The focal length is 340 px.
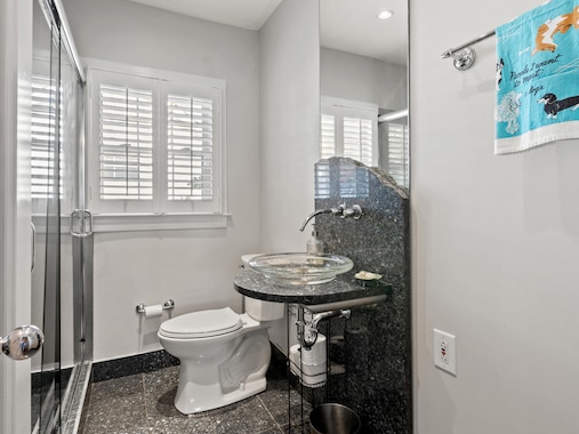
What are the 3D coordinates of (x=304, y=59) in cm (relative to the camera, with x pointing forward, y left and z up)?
(203, -9, 96)

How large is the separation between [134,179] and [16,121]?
173 centimetres

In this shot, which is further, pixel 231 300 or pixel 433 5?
pixel 231 300

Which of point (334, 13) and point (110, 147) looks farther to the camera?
point (110, 147)

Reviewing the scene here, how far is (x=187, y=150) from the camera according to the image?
2461 mm

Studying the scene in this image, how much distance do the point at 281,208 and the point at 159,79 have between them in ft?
4.18

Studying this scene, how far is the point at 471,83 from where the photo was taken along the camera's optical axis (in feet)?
3.49

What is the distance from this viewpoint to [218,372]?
1.97 metres

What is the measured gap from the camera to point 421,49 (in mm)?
1234

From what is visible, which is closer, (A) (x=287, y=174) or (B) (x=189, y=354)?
(B) (x=189, y=354)

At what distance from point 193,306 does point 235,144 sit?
1.28 metres

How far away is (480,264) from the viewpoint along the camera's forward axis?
106 cm

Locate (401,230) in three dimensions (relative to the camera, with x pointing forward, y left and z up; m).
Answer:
(1.28, -0.42, -0.05)

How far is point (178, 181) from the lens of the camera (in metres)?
2.44

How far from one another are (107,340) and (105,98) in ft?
5.37

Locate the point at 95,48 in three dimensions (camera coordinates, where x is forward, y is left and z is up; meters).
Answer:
(2.17, 1.30, 1.12)

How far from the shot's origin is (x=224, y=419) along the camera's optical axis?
183 centimetres

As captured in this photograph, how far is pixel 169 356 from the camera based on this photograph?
2382 millimetres

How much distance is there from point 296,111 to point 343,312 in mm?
1279

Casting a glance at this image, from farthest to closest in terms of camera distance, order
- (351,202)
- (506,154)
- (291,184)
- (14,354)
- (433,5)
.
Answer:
1. (291,184)
2. (351,202)
3. (433,5)
4. (506,154)
5. (14,354)

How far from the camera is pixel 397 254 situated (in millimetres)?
1296

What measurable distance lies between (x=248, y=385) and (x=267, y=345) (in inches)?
10.3

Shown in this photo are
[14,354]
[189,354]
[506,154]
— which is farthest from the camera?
[189,354]
